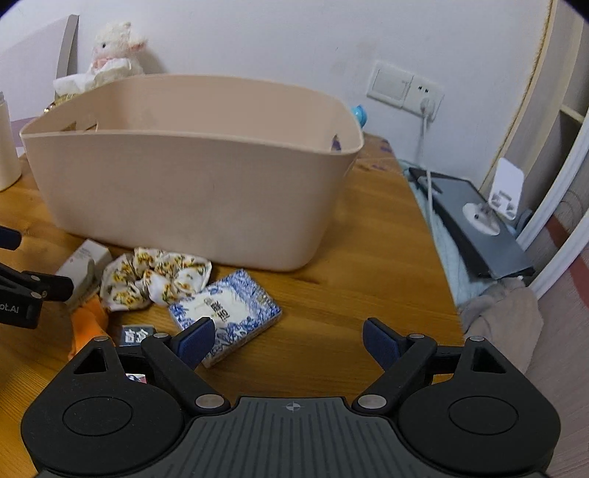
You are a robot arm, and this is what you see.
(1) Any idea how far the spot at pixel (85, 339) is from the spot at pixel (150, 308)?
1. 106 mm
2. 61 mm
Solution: 2. 61 mm
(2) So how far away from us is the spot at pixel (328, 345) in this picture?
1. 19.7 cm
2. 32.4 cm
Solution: 1. 19.7 cm
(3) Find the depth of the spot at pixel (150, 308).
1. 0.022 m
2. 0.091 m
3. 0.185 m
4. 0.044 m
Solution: 3. 0.185 m
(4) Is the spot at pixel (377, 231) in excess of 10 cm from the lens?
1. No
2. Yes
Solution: 2. Yes
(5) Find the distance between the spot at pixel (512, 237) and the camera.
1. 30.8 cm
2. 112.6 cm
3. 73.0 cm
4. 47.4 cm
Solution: 4. 47.4 cm
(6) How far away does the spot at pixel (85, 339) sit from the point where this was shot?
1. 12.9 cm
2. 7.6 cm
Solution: 1. 12.9 cm
